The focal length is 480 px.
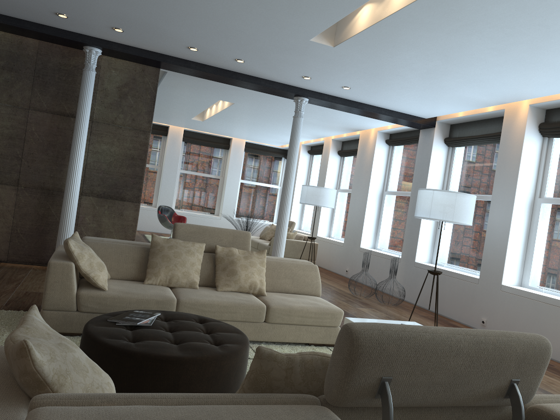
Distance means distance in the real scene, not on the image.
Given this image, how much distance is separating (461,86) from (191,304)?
4.13 meters

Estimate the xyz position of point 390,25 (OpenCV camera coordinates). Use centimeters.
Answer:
(99, -165, 435)

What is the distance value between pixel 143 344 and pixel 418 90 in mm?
4946

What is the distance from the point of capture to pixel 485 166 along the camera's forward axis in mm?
7256

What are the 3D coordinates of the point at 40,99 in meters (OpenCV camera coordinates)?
(-3.11, -1.43, 6.28)

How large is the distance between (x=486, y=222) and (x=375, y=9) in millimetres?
3952

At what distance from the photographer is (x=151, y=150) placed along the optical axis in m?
13.7

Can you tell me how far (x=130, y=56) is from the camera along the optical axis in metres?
6.34

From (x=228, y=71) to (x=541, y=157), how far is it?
4309 mm

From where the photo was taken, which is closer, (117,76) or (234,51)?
(234,51)

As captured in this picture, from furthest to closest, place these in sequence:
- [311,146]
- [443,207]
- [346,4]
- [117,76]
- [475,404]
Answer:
[311,146] > [117,76] > [443,207] > [346,4] > [475,404]

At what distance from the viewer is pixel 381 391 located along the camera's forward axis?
1.44 meters

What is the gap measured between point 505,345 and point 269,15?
3.82 metres

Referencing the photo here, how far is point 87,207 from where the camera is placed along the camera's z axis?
21.5ft

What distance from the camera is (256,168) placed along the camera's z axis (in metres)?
14.8

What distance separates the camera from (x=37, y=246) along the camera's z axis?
6372 millimetres

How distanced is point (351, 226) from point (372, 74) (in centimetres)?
460

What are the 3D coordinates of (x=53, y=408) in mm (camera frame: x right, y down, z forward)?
(-537, 471, 1152)

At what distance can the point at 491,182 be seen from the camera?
710 cm

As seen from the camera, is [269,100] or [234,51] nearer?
[234,51]

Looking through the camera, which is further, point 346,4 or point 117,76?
point 117,76

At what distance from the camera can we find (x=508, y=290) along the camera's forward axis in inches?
240

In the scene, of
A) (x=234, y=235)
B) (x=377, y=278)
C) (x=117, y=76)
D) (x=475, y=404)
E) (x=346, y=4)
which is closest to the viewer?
(x=475, y=404)
